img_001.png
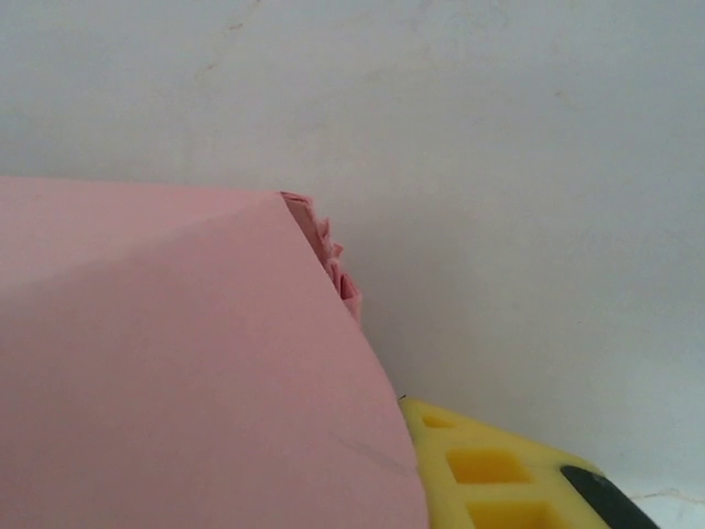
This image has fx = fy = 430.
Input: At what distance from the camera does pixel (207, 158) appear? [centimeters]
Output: 11.3 centimeters
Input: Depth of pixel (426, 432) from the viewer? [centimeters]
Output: 7.4 centimeters
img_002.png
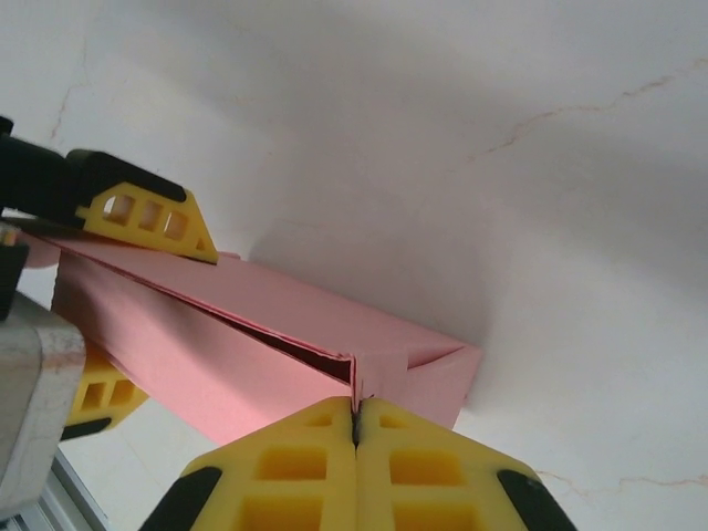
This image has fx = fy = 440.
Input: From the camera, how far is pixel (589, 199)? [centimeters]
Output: 19.6 centimeters
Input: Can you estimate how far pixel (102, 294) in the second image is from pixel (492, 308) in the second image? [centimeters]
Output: 16.6 centimeters
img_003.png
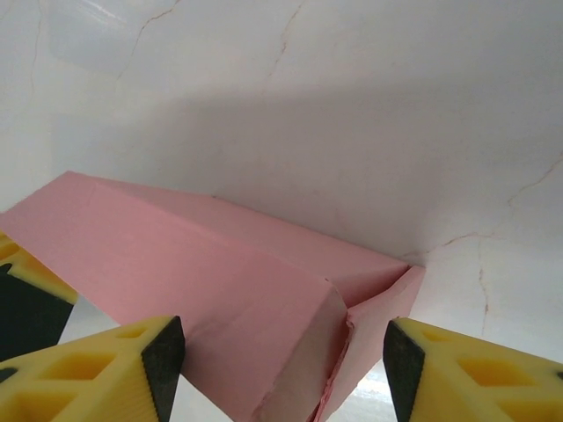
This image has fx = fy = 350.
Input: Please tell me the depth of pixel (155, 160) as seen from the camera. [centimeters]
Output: 29.5 centimeters
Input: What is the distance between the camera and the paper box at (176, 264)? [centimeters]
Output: 11.6 centimeters
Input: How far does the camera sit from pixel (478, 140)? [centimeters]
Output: 16.3 centimeters
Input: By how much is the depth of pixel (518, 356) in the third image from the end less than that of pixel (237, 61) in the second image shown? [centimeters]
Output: 19.1 centimeters
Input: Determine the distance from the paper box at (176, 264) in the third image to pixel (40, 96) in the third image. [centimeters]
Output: 42.2 centimeters
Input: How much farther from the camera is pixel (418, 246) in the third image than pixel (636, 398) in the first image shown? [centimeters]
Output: 7.7 centimeters
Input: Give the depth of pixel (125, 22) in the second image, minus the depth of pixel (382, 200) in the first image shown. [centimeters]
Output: 24.5 centimeters
